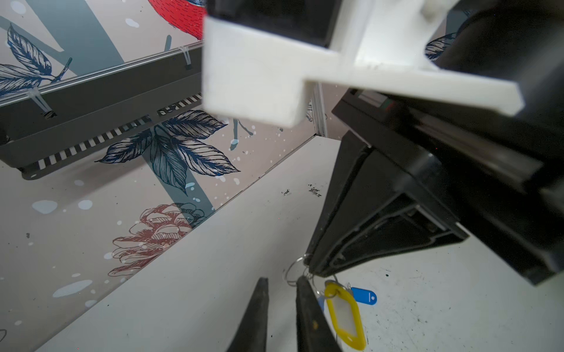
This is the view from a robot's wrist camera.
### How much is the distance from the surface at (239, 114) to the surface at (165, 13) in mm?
605 mm

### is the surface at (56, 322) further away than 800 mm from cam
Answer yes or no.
No

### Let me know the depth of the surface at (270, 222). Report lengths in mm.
553 mm

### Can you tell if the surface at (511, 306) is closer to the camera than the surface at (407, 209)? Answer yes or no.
No

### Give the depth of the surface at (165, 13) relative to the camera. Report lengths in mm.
477 mm

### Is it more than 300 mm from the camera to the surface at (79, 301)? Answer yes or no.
Yes

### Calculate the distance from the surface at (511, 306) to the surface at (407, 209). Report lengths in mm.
412 mm

